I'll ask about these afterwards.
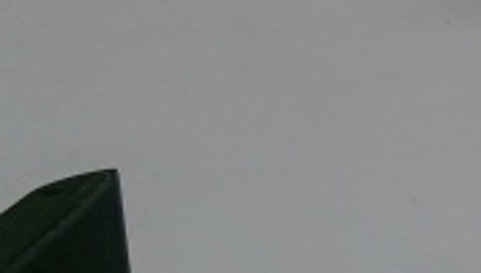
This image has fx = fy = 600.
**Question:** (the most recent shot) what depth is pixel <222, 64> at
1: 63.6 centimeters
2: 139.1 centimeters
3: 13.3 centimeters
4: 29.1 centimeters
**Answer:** 4

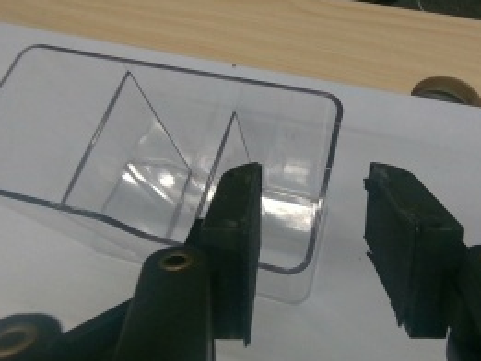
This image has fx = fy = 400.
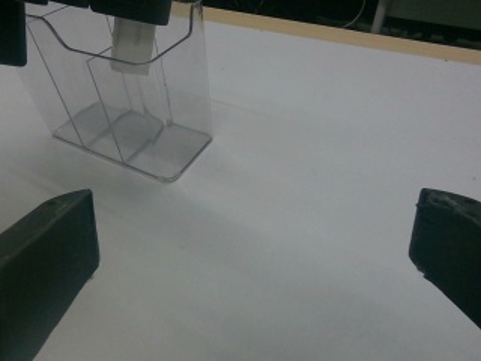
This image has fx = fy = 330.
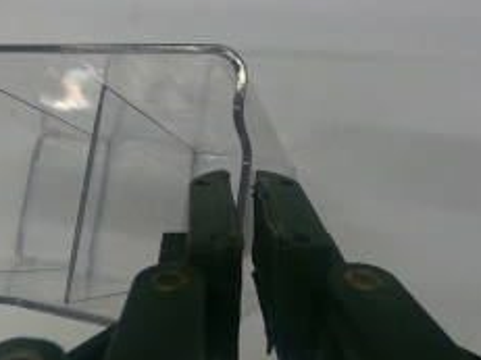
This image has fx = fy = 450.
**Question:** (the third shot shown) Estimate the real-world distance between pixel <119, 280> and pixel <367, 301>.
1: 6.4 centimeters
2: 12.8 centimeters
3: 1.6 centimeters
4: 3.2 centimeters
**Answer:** 2

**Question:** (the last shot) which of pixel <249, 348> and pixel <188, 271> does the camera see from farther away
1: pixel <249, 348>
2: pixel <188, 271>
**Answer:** 1

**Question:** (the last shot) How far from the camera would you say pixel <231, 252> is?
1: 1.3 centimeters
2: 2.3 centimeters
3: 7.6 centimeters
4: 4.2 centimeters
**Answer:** 3

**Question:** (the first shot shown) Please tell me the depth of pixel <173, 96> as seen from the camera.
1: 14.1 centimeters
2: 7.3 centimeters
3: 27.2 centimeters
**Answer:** 3

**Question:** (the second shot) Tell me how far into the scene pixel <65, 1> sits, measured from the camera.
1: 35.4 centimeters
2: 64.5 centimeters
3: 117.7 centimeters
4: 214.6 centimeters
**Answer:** 1

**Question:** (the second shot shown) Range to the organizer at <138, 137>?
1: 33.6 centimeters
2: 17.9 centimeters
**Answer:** 2

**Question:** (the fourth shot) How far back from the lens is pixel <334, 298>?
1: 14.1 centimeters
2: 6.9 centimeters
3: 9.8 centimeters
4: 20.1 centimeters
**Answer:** 2

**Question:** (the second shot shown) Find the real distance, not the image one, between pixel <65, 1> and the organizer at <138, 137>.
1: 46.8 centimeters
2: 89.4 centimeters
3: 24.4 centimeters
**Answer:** 3

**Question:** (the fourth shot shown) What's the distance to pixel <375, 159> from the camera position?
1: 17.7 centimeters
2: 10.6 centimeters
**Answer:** 1

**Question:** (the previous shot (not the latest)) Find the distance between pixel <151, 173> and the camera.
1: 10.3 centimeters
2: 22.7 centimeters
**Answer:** 2

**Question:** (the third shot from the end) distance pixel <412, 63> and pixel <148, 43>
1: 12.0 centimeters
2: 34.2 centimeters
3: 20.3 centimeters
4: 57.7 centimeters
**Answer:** 3

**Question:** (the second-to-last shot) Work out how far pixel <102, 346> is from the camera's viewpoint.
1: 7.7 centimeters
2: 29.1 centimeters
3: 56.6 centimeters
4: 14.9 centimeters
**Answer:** 4

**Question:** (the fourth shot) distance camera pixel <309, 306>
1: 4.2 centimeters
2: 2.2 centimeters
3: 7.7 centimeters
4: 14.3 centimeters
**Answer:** 3

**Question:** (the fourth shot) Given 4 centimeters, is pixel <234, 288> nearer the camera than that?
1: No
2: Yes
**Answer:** 1

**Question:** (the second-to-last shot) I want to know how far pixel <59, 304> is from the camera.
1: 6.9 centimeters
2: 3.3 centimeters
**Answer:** 1

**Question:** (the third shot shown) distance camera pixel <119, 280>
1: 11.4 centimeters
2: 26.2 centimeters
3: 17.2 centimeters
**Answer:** 3

